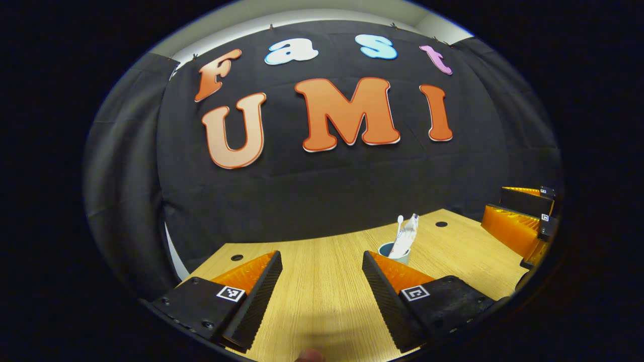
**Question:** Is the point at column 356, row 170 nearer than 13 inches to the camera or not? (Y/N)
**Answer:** N.

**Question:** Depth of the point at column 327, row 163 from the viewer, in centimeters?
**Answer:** It's roughly 48.9 centimeters from the lens.

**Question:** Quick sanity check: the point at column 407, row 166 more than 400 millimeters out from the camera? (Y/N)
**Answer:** Y.

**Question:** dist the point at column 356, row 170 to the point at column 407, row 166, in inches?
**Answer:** I'd say 7.6 inches.

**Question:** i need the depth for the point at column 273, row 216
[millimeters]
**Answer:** Depth: 527 millimeters.

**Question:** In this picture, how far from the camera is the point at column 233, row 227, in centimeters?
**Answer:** Close to 53.2 centimeters.

